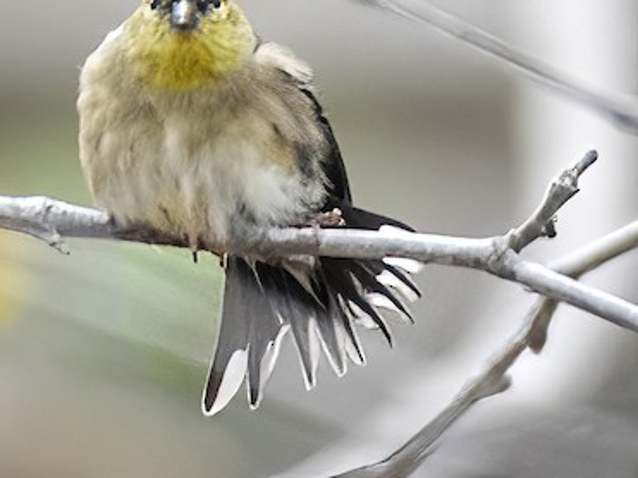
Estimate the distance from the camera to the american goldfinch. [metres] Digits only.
0.469
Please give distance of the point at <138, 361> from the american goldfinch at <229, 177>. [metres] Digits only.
0.051
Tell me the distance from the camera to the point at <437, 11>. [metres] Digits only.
0.480
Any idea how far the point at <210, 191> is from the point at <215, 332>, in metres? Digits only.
0.036
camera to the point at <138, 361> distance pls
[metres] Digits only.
0.471
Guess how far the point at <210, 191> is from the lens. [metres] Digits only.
0.470
